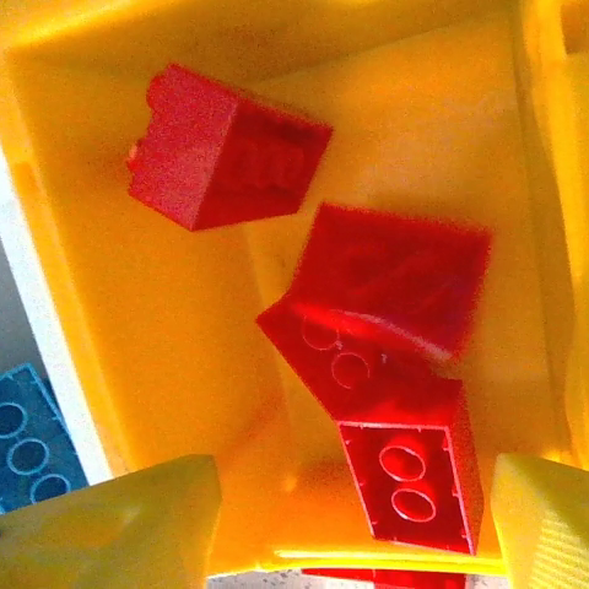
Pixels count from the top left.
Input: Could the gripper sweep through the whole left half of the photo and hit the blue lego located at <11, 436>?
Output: yes
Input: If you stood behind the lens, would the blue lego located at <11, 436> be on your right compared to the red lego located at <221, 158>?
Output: no
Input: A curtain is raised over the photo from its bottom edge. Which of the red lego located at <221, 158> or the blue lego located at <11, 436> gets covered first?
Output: the blue lego
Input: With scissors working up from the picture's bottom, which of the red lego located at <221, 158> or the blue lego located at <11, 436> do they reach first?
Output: the blue lego
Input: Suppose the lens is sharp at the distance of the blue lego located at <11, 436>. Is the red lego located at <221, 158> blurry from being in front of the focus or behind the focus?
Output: in front of the focus
